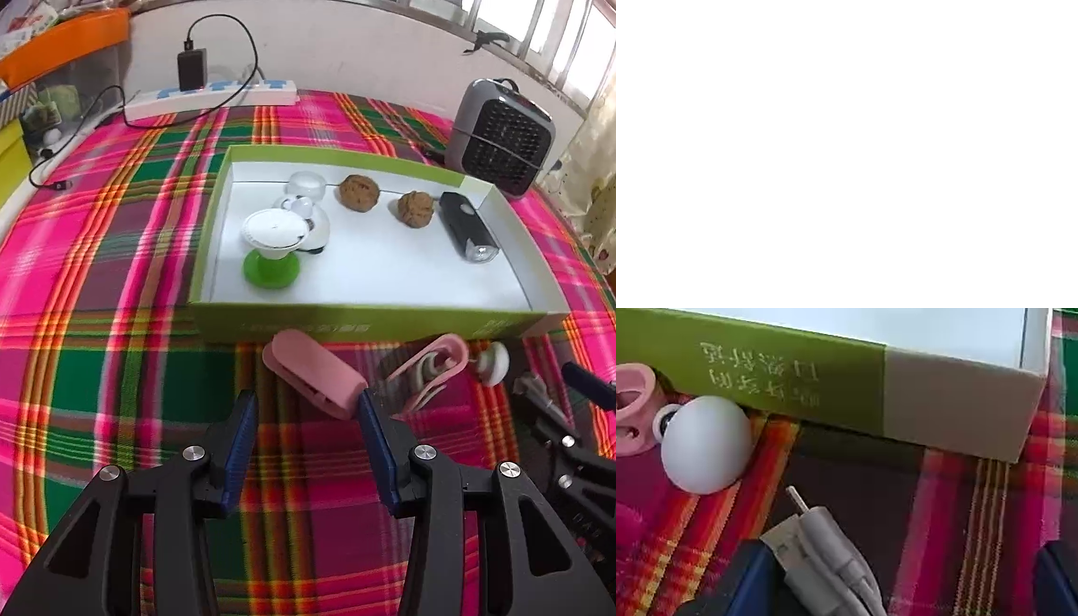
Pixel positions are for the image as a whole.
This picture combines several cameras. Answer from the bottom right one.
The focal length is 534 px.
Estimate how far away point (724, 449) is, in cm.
12.5
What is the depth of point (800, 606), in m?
0.12
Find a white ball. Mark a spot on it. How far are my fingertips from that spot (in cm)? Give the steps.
Where the fingertips would meet: at (904, 564), depth ≈ 12.9 cm
White ball: at (706, 442), depth ≈ 12.2 cm
Ahead = object depth - fingertip depth = 12.2 - 12.9 = -0.7 cm
Right of the fingertips ≈ -4.7 cm
Down from the fingertips ≈ -3.0 cm
Straight-line distance = √(ahead² + right² + down²) = √((-0.7)² + (-4.7)² + (-3.0)²) = 5.6 cm
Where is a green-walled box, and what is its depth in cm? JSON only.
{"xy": [765, 360], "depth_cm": 13.1}
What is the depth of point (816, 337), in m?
0.12
